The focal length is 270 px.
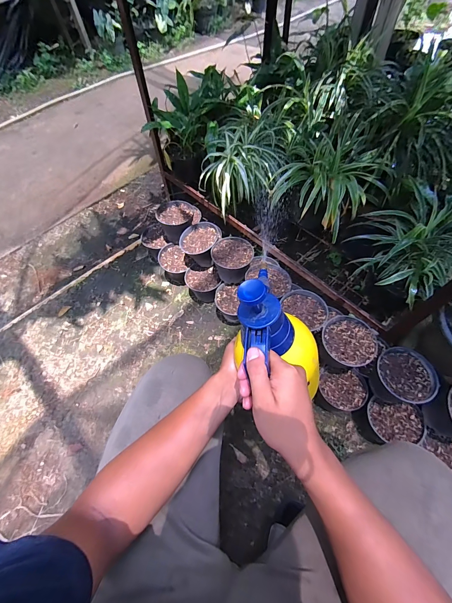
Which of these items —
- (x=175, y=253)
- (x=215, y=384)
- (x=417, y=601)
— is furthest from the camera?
(x=175, y=253)

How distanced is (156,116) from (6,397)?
1006 mm

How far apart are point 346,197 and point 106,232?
931mm

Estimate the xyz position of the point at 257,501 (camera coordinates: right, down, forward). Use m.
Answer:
(0.074, 0.475, 0.650)

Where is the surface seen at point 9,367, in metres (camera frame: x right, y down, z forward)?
(-0.684, 0.209, 0.867)

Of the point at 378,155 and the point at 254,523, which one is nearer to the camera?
the point at 254,523

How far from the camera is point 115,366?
0.848 m

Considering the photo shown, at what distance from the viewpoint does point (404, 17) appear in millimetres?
1200

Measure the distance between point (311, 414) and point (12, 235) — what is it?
4.511ft

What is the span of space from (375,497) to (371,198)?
826 mm

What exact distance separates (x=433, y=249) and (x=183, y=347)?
72.1cm

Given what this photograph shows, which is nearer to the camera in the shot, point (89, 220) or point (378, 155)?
point (378, 155)

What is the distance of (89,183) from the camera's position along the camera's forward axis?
4.314ft

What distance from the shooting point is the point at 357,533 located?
258mm

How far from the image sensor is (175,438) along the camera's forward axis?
389 millimetres

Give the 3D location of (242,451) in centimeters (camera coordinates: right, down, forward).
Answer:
(4.3, 38.7, 70.7)

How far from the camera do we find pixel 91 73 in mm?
1942

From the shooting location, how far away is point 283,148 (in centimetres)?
92.7

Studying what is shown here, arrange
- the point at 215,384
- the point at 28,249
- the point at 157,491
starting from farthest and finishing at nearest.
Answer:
1. the point at 28,249
2. the point at 215,384
3. the point at 157,491

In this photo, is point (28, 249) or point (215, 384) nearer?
point (215, 384)

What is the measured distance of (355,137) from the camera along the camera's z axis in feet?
2.518

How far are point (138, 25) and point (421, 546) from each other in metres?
3.036

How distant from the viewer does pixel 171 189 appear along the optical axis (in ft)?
3.809
